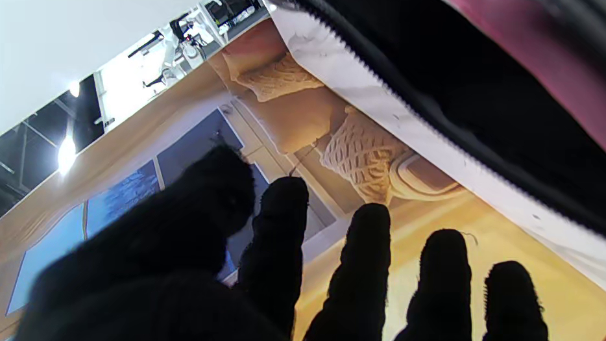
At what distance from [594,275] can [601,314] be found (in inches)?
1.74

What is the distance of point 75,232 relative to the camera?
95.4cm

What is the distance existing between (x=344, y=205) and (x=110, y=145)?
0.944 metres

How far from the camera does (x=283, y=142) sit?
0.826 m

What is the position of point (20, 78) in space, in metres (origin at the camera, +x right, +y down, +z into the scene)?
(-0.912, -0.294, 1.167)

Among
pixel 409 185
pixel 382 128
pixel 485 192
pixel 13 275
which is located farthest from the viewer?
pixel 13 275

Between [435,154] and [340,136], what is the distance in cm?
22.9

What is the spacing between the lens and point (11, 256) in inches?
40.59

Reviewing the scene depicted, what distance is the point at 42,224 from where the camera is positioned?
106.8cm

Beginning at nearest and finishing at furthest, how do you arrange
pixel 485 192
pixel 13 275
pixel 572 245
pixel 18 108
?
1. pixel 572 245
2. pixel 485 192
3. pixel 13 275
4. pixel 18 108

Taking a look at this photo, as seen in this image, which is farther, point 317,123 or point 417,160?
point 317,123

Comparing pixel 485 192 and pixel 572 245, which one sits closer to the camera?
pixel 572 245

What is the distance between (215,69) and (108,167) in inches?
18.73

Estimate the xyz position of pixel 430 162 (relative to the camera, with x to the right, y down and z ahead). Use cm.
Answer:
(22.7, -1.4, 62.2)

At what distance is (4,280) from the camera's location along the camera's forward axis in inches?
37.56

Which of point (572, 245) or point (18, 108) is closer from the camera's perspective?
point (572, 245)

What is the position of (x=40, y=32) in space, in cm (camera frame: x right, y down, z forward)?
(-79.8, -42.0, 110.0)

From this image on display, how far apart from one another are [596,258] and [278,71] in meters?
0.868

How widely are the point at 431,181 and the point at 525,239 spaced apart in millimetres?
170

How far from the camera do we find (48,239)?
3.262ft

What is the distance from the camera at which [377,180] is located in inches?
25.30

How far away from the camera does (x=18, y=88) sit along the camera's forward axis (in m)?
1.182

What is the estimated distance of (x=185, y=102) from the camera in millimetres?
1196
